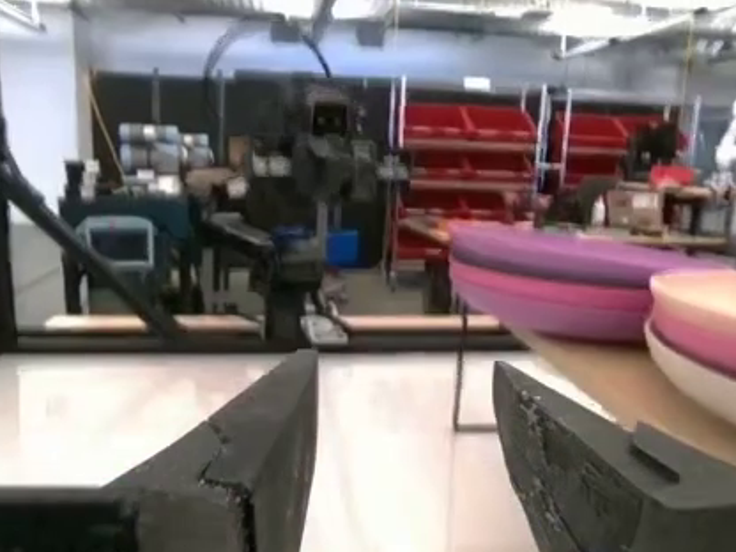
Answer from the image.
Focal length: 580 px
<question>How much distance lies between pixel (163, 195) and pixel (25, 246), point to point, in cm? Digits only.</question>
<answer>272.6</answer>
<question>Report the point-to-point distance between pixel (607, 324) and pixel (176, 243). I need it in cm. Digits only.</question>
<answer>249.6</answer>
<question>Answer this for the image: pixel (163, 195) closer to the camera than pixel (25, 246)? Return a boolean.</question>
<answer>true</answer>
<question>depth of pixel (176, 243)
I need it in cm. Digits only.</question>
<answer>260.6</answer>
<question>How far from the camera would you say pixel (80, 358) is, in cm? Digits only.</question>
<answer>68.4</answer>
<question>Relative to pixel (636, 469), how far back does pixel (533, 413) sit, in cm? Digits only.</question>
<answer>2.2</answer>
